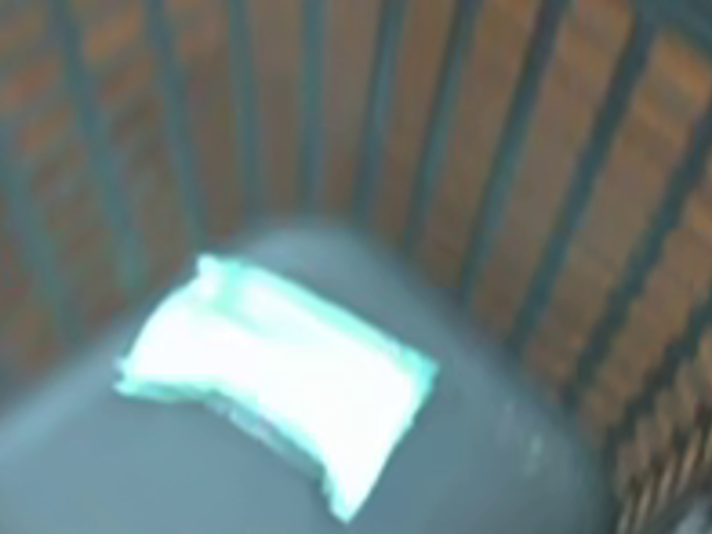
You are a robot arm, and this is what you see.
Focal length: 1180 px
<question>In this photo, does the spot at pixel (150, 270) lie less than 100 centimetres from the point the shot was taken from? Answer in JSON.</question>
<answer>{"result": true}</answer>
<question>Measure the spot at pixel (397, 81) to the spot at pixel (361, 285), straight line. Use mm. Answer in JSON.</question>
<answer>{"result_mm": 115}</answer>
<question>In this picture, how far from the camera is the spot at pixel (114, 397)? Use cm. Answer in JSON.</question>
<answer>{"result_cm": 53.5}</answer>
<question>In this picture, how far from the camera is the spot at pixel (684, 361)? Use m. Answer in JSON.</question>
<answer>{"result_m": 0.445}</answer>
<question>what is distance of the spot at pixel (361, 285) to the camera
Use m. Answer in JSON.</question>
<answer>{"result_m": 0.573}</answer>
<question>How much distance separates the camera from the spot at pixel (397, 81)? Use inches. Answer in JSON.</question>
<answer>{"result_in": 19.5}</answer>
